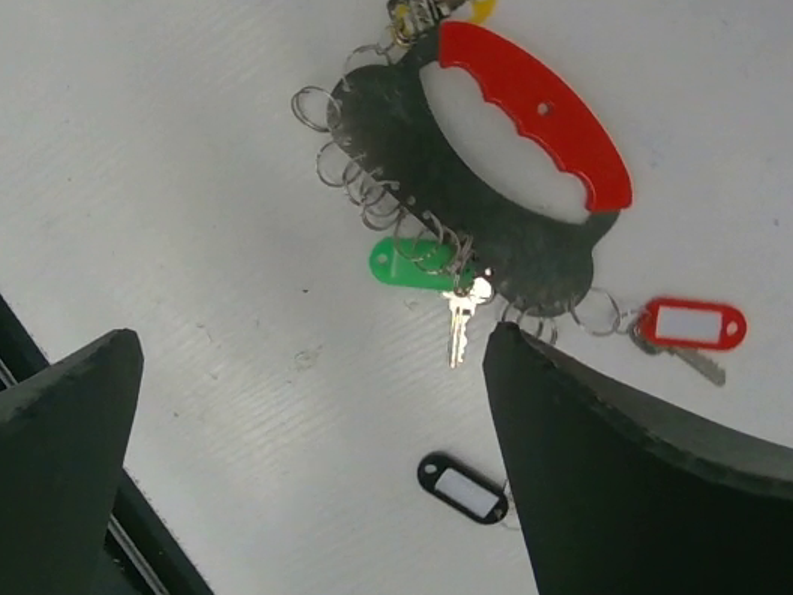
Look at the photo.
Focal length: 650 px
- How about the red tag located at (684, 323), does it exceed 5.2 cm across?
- no
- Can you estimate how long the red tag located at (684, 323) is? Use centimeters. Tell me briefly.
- My estimate is 4.9 cm.
